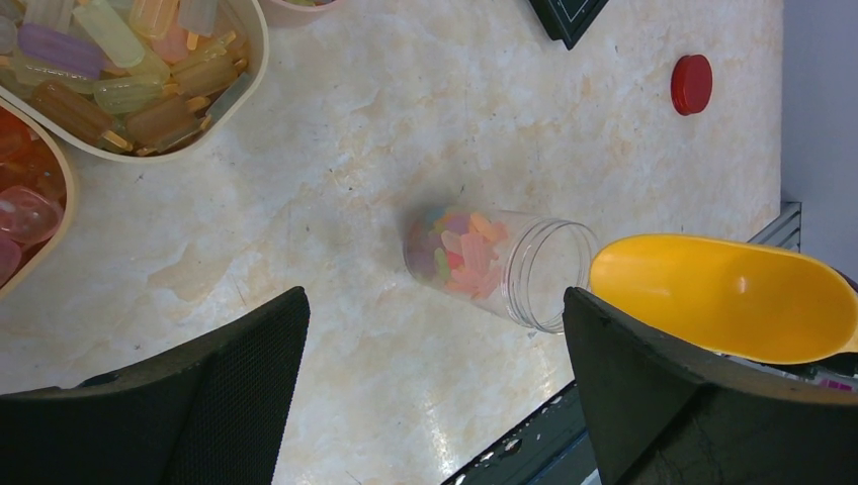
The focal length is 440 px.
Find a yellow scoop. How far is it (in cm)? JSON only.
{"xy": [746, 298], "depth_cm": 22.2}
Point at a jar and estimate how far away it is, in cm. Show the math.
Pixel: (502, 258)
Endpoints: (485, 309), (509, 211)
Size in the image = sqrt((509 - 485)^2 + (309 - 211)^2) = 101 px
True size ≈ 5.9 cm
Depth = focal length * true size / size in the image = 440 * 5.9 / 101 = 25.7 cm
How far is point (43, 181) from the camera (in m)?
0.177
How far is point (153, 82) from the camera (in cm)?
19.7
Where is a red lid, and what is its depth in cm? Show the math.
Pixel: (692, 71)
Endpoints: (691, 56), (691, 113)
Size in the image = 113 - 56 = 57 px
True size ≈ 6.0 cm
Depth = focal length * true size / size in the image = 440 * 6.0 / 57 = 46.3 cm
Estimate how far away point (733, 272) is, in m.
0.221
